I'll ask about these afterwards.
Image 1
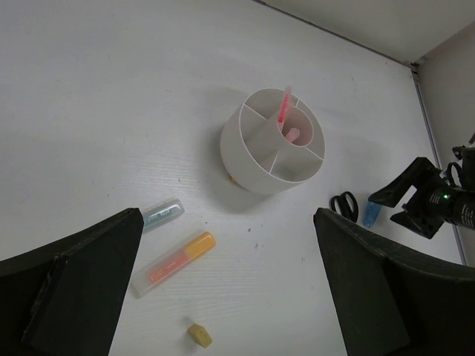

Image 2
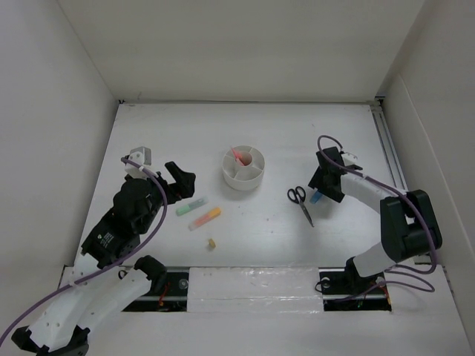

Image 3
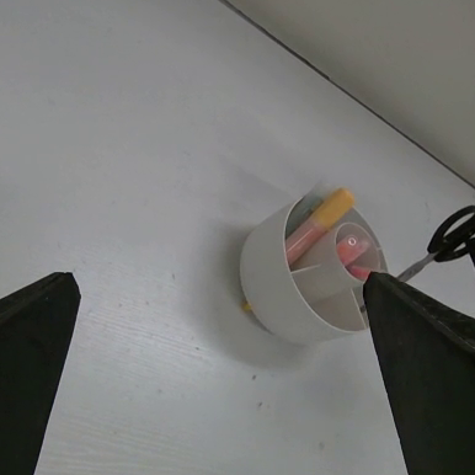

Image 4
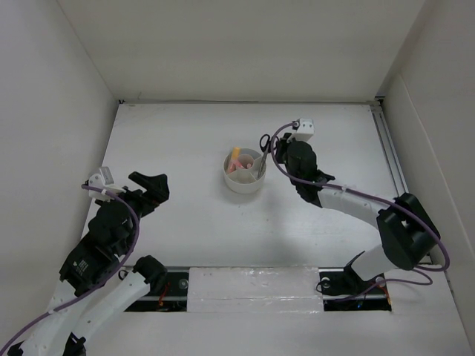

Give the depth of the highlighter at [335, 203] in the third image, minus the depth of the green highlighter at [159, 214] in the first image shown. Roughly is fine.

0.08 m

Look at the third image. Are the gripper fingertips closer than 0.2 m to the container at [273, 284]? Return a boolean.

false

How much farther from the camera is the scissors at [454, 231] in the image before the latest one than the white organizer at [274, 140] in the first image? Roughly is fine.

0.08 m

